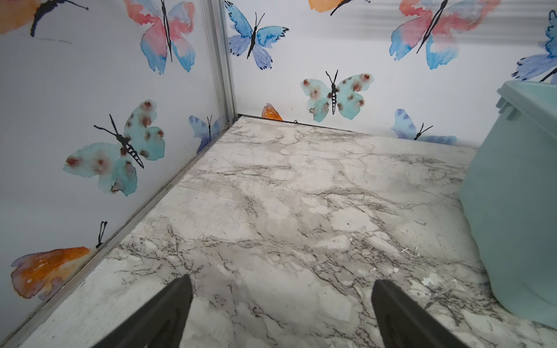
Q: In this wrist-cam shot, is the light teal storage box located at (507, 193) on the left or the right side of the fingers?
A: From what I can see, right.
Q: What is the projected distance from the fingertips to the light teal storage box along the approach direction in cm?
A: Close to 9.5 centimetres.
